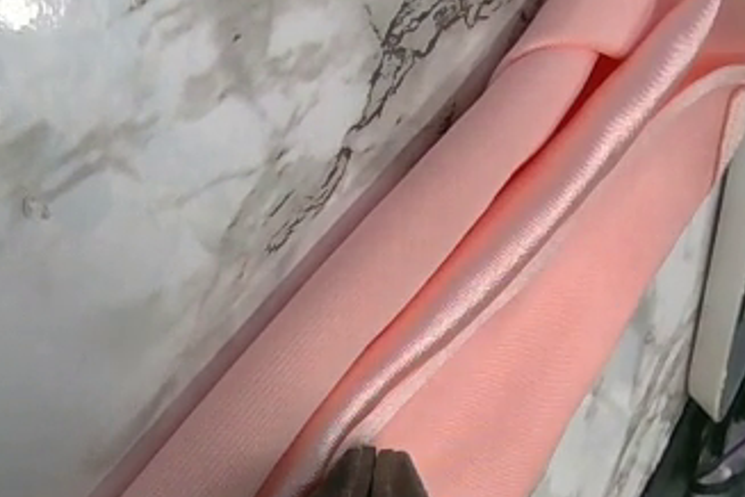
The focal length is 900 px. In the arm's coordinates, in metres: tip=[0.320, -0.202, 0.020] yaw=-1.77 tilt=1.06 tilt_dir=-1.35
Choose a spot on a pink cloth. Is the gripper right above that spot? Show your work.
Pink cloth: pixel (454, 331)
Going straight down, the gripper lands at: (334, 454)
Gap right in the image ≈ 0.014 m
Gap up in the image ≈ 0.021 m
Image right, in the arm's axes = (cos(yaw), sin(yaw)) = (cos(-1.77), sin(-1.77)) = (-0.198, -0.980)
Image up, in the arm's axes = (-sin(yaw), cos(yaw)) = (0.980, -0.198)
Move = gap right * image right + gap up * image up = 0.014 * (-0.198, -0.980) + 0.021 * (0.980, -0.198) = (0.018, -0.018) m
Target = tip + move = (0.320, -0.202) + (0.018, -0.018) = (0.338, -0.220) m
Distance to move = sqrt(0.018^2 + (-0.018)^2) = 0.025 m
Lined up (within 0.02 m)? 0.025 >= 0.02, so no
